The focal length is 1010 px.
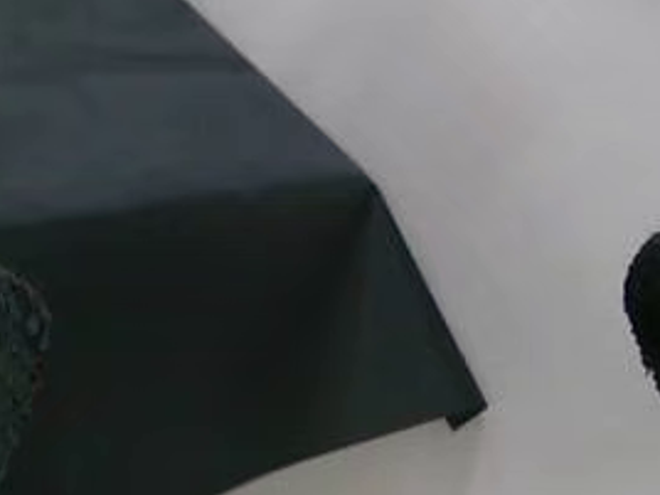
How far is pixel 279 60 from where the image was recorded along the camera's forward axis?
0.509 metres

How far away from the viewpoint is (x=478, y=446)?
1.513 ft

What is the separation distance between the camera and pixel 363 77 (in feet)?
1.578

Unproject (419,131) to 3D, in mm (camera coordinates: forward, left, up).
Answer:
(466, -41, 54)

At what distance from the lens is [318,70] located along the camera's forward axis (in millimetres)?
496

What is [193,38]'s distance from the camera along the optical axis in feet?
1.613

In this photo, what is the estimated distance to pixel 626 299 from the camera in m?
0.106

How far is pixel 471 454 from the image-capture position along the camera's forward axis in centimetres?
46.3

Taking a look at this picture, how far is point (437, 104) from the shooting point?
1.504 ft

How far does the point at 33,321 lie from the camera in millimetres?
95
